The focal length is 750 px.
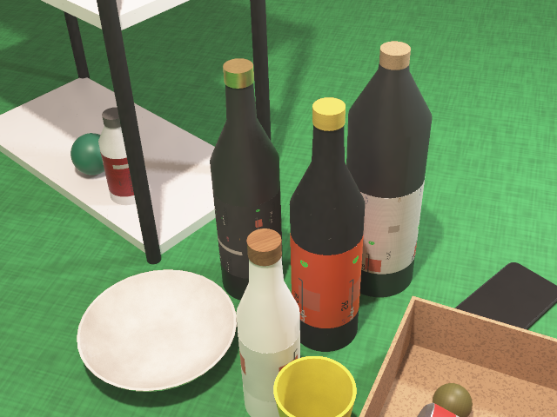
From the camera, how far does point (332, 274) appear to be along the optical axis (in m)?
0.765

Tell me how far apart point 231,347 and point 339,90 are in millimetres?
580

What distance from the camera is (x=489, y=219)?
39.80 inches

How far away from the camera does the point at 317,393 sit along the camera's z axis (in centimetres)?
74.5

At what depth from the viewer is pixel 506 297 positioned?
889mm

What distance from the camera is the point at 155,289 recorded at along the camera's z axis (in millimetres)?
897

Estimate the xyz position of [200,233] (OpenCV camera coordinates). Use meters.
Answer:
(-0.105, 0.033, 1.005)

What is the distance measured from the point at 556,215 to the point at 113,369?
0.613 meters

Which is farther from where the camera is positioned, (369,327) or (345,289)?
(369,327)

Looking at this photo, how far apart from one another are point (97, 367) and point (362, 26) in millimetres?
915

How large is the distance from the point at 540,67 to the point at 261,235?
34.13 inches

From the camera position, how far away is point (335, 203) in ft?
2.356

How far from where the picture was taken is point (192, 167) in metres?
1.094

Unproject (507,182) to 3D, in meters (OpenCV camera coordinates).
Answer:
(0.329, -0.037, 1.071)

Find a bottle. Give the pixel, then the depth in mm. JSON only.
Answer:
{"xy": [327, 237], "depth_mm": 732}

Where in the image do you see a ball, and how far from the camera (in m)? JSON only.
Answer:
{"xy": [453, 399], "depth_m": 0.742}

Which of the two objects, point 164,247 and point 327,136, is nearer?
point 327,136

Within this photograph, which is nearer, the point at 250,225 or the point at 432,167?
the point at 250,225

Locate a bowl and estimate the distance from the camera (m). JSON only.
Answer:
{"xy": [157, 330], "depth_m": 0.870}

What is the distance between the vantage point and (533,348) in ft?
2.526
